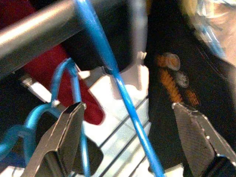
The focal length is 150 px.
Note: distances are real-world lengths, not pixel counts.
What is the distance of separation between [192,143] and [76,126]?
0.068 m

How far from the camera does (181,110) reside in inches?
3.92

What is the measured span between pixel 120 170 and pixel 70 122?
0.851m

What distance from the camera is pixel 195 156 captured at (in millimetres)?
80

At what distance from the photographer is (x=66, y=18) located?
0.331ft

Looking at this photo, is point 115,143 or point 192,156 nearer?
point 192,156

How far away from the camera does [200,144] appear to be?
7.6 cm

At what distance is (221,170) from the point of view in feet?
0.220

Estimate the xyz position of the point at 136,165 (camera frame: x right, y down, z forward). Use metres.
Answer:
(0.093, 0.424, 0.821)

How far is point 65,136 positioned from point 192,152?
70mm

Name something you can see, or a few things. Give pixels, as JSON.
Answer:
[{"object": "blue hanger", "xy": [121, 92]}]

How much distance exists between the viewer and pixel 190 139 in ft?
0.283

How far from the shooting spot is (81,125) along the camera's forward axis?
0.337 feet

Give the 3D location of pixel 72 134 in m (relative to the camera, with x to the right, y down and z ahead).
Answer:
(-0.026, 0.026, 0.084)

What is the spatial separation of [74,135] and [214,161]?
2.83 inches

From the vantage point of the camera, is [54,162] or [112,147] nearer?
[54,162]

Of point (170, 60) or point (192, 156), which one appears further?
point (170, 60)

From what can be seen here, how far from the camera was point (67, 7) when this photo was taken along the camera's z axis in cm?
9.9
